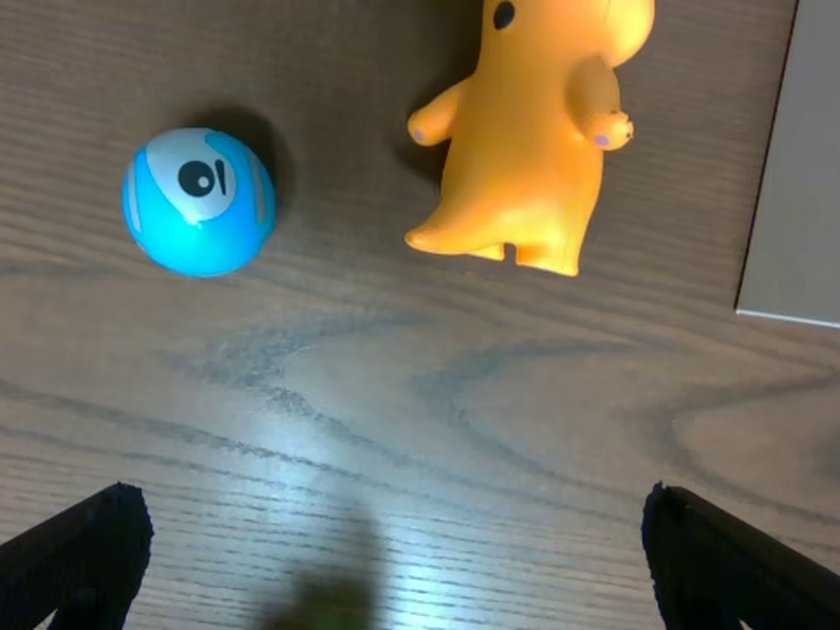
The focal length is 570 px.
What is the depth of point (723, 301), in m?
0.278
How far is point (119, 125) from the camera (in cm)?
25.6
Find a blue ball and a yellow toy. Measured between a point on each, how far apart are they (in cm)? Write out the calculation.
Blue ball: pixel (198, 189), depth: about 20.4 cm
Yellow toy: pixel (532, 119), depth: about 20.5 cm
Gap across the image: about 12.3 cm
Depth gap = 20.5 - 20.4 = 0.1 cm
Distance = sqrt(gap across the image^2 + depth gap^2) = sqrt(12.3^2 + 0.1^2) = 12.3 cm
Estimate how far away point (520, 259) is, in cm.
22.4
